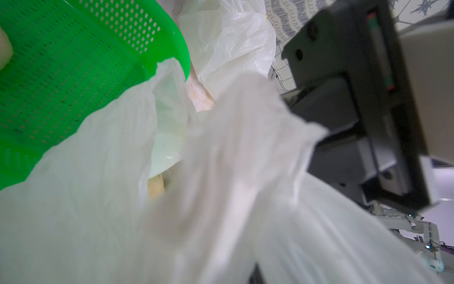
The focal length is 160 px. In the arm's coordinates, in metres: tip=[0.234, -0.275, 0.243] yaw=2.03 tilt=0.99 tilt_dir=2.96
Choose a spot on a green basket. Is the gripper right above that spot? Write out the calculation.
Green basket: pixel (89, 47)
Spot straight below the gripper: (129, 201)
Error right in the image ≈ -0.089 m
Error up in the image ≈ 0.217 m
Image right, in the arm's axes = (cos(yaw), sin(yaw)) = (cos(2.03), sin(2.03)) = (-0.443, 0.896)
Image up, in the arm's axes = (-sin(yaw), cos(yaw)) = (-0.896, -0.443)
Move = error right × image right + error up × image up = -0.089 × (-0.443, 0.896) + 0.217 × (-0.896, -0.443) = (-0.155, -0.176) m
New position = tip + move = (0.234, -0.275) + (-0.155, -0.176) = (0.079, -0.451) m
Length of the move = √((-0.155)² + (-0.176)²) = 0.235 m
Lined up (within 0.02 m)? 0.235 ≥ 0.02, so no
